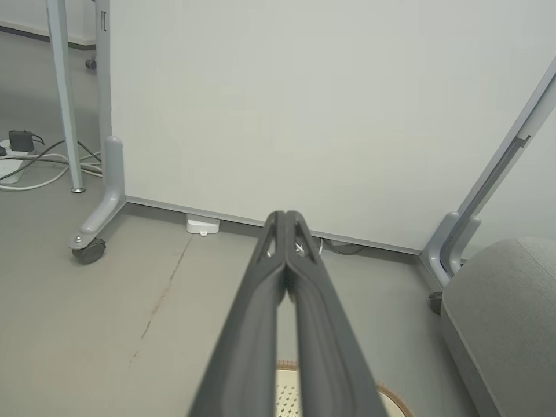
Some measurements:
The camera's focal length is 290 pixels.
1. Order the spot at column 536, row 77 and the spot at column 385, row 276 by distance to the camera: which is closest?
A. the spot at column 536, row 77 B. the spot at column 385, row 276
A. the spot at column 536, row 77
2. Out of the spot at column 397, row 44 and the spot at column 358, row 298, which one is the farther away?
A. the spot at column 358, row 298 B. the spot at column 397, row 44
A. the spot at column 358, row 298
3. what is distance of the spot at column 467, row 331 to the camera
A. 13 in B. 23 in C. 8 in
B. 23 in
